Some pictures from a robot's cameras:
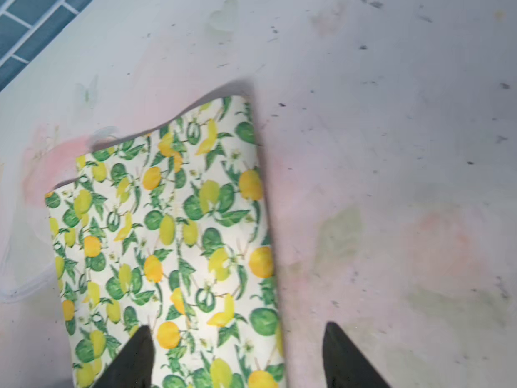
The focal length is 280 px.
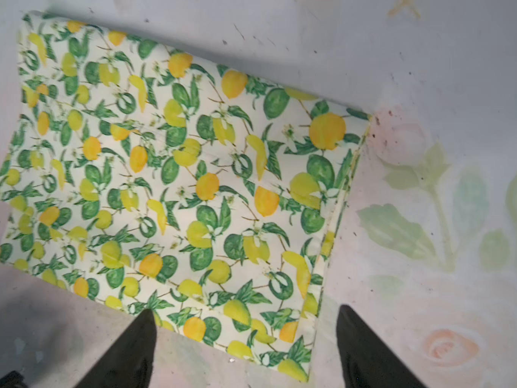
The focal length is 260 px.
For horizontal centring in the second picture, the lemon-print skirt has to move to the right.
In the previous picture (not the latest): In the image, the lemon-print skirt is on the left.
